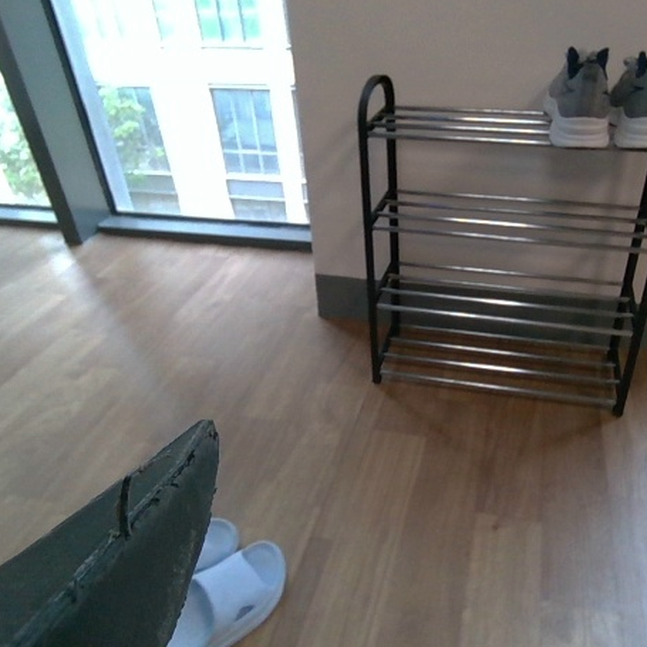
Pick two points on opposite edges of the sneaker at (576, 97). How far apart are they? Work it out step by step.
True size ≈ 13.9 cm
Edge pixels: (576, 50), (576, 147)
Size in pixels = 147 - 50 = 97 px
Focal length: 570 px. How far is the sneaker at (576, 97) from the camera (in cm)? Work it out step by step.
Distance = focal length × true size / size in pixels = 570 × 13.9 / 97 = 81.7 cm
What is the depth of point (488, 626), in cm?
73.1
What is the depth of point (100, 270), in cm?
153.6
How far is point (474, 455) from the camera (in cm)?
96.6
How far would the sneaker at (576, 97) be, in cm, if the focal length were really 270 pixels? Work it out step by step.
Distance = focal length × true size / size in pixels = 270 × 13.9 / 97 = 38.7 cm
